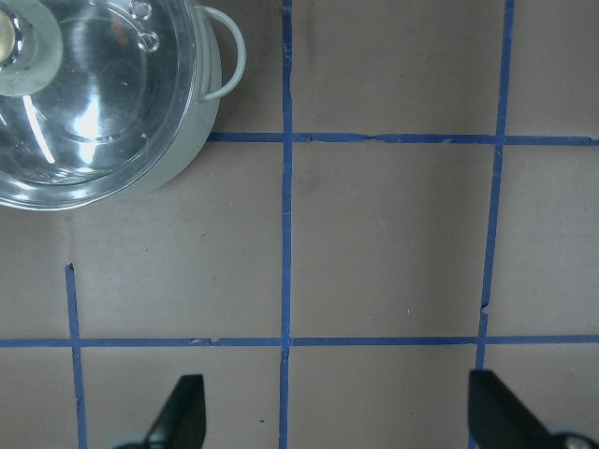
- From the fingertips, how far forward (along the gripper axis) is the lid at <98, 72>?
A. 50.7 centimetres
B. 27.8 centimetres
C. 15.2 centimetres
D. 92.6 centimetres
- B.
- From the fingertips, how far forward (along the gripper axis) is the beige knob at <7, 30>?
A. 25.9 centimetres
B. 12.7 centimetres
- B.
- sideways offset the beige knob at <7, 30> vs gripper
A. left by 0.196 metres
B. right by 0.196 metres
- A.
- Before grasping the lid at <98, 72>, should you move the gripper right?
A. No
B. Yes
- A.
